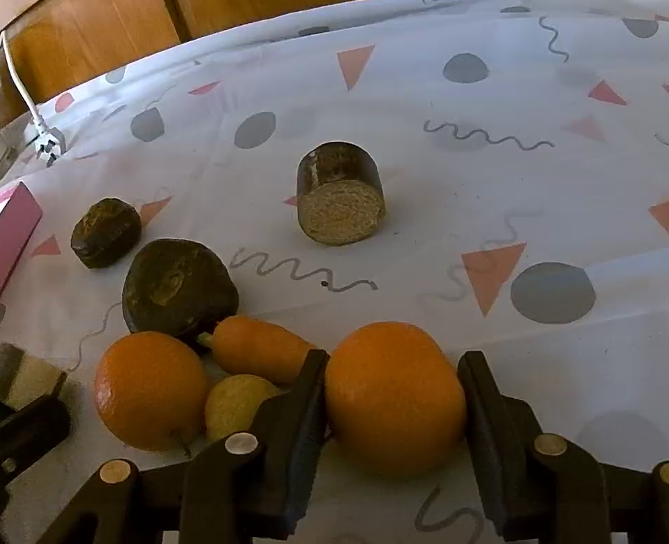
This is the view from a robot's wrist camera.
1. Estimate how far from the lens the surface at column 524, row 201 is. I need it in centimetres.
roughly 16.5 cm
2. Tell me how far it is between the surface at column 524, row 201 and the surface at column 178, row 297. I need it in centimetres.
roughly 14.2 cm
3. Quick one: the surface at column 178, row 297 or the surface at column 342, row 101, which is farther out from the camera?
the surface at column 342, row 101
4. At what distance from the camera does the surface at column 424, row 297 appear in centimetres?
roughly 14.7 cm
